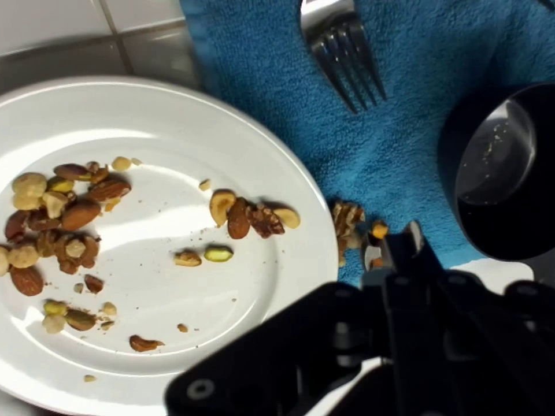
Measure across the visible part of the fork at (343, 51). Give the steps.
Physical span: about 2.7 cm
Opposite edges: (316, 61), (367, 44)
Span in the image = sqrt((367 - 316)^2 + (61 - 44)^2) = 54 px
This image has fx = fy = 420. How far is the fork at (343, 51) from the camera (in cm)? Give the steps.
Distance = focal length * physical span / span in the image = 420 * 2.7 / 54 = 21.0 cm
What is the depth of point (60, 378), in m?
0.251
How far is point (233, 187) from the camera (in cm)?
22.5
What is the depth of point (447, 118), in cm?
24.0
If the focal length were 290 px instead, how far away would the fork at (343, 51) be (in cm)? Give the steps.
Distance = focal length * physical span / span in the image = 290 * 2.7 / 54 = 14.5 cm
